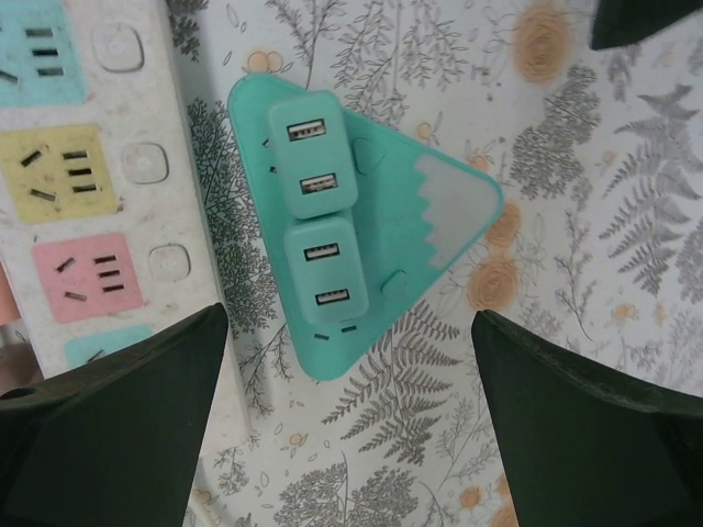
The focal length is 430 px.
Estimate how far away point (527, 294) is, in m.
0.298
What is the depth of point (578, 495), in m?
0.080
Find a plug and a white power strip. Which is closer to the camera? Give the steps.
Plug: at (305, 123), depth ≈ 14.1 cm
White power strip: at (108, 186), depth ≈ 16.9 cm
Depths: 14.1 < 16.9
Closer: plug
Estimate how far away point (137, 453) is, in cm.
8.9
